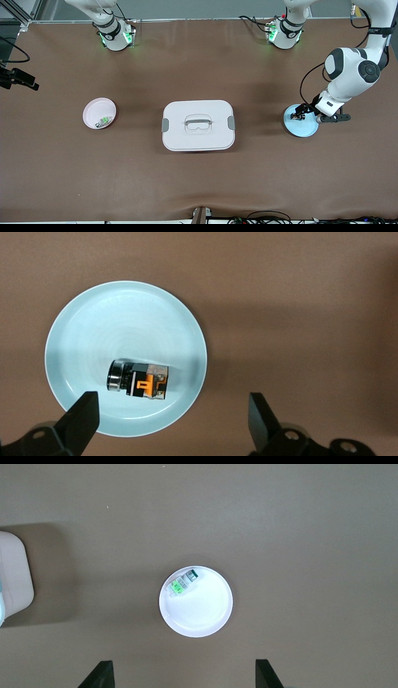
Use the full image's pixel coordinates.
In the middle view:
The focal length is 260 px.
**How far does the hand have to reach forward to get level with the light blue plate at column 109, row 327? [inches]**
Approx. 5.7 in.

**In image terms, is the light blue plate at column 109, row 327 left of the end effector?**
Yes.

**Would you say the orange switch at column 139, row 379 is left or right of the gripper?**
Left.

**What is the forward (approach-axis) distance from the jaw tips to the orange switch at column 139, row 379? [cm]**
Approx. 11.4 cm.

